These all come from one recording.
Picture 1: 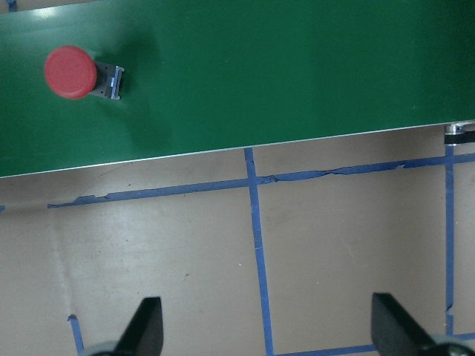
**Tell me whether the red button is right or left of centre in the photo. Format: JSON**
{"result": "left"}

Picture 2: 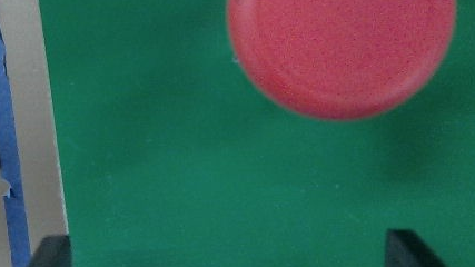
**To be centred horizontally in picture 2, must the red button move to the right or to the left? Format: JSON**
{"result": "left"}

